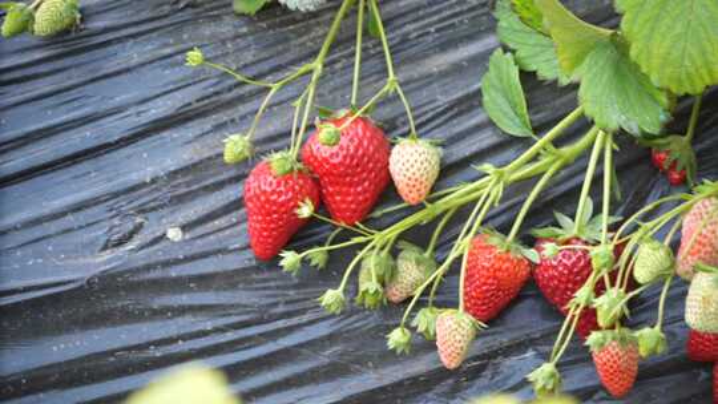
distance from the spot at pixel (3, 331) to the unripe white strawberry located at (414, 169)? Use cm. Format: JSON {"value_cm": 20.3}
how far away is the strawberry stem located at (588, 180) from the green stem located at (606, 186)
Use cm. Format: JSON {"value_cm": 1.0}
What is the true 3D distance from the ripe red strawberry located at (349, 165) to the strawberry calyx located at (512, 246)? Use cm. Format: JSON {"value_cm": 7.5}
What's the depth of the ripe red strawberry located at (349, 165) in this frame? Use cm. Format: JSON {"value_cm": 54.0}
